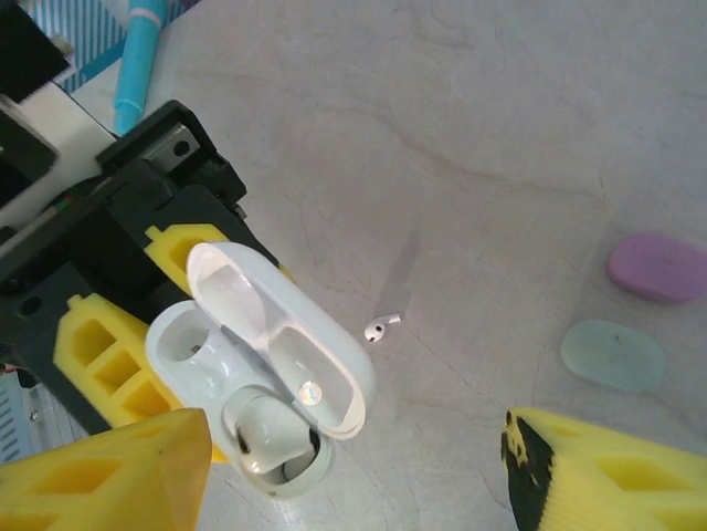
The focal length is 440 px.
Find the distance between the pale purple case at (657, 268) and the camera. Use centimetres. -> Estimated at 29.1 centimetres.
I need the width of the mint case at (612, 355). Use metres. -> Looks like 0.040 metres.
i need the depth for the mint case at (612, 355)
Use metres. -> Close to 0.279 metres.
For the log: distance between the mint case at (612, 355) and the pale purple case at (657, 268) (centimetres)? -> Roughly 7.0 centimetres in a straight line.
